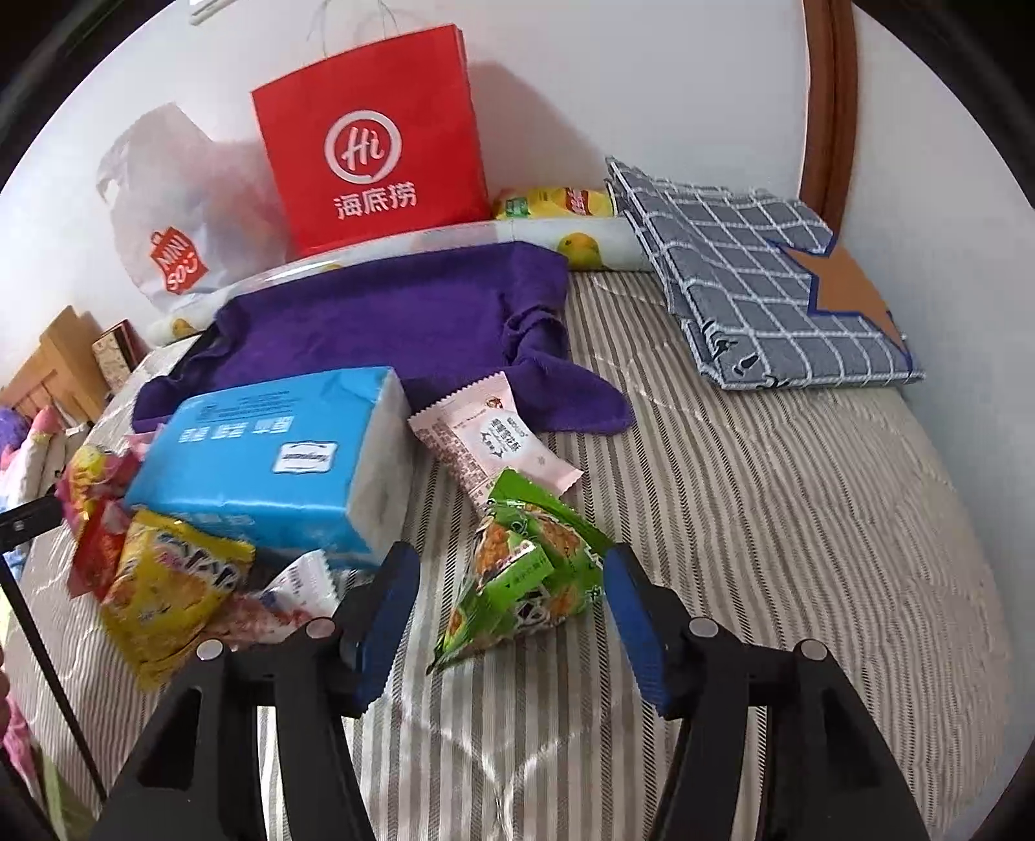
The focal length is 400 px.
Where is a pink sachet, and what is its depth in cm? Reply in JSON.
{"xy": [476, 430], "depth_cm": 19.1}
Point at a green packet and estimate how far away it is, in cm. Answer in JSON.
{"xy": [537, 567], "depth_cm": 11.1}
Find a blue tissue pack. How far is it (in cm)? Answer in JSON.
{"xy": [296, 465], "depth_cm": 14.0}
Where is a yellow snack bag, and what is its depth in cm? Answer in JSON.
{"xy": [192, 573], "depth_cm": 11.7}
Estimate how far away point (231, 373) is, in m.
0.30
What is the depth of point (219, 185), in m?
0.29
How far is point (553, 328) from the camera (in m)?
0.23
